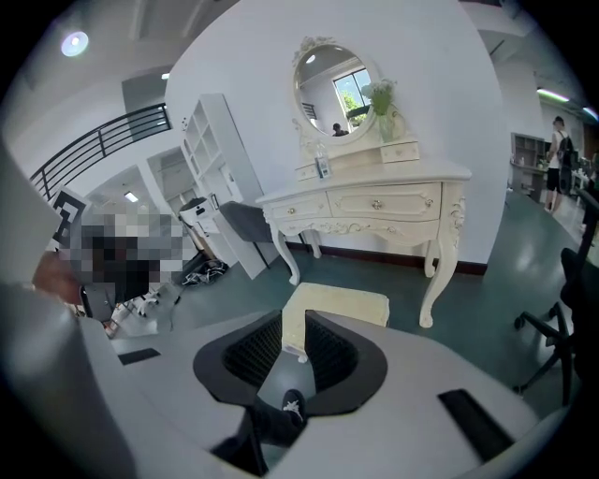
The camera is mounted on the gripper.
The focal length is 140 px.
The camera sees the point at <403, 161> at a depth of 497mm.
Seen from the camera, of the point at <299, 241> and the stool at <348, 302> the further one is the point at <299, 241>.
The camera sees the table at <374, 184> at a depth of 402mm.
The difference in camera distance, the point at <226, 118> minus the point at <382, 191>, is 654mm.
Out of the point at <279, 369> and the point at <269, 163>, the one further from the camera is the point at <269, 163>.
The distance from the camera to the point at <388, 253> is 965mm.
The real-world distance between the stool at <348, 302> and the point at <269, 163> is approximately 1236mm.
